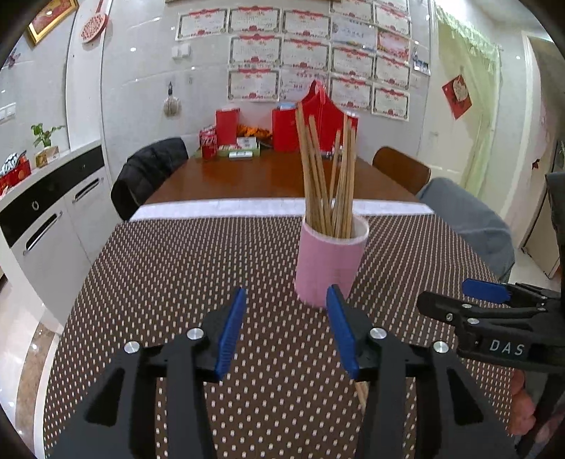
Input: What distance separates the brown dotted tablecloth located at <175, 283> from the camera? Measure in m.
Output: about 0.288m
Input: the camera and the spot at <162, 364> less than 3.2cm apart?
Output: no
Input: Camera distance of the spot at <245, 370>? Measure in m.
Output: about 0.196m
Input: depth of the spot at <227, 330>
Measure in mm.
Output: about 80mm
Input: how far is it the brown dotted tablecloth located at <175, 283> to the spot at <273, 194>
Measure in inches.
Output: about 13.5in
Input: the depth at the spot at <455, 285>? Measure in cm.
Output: about 29.8cm
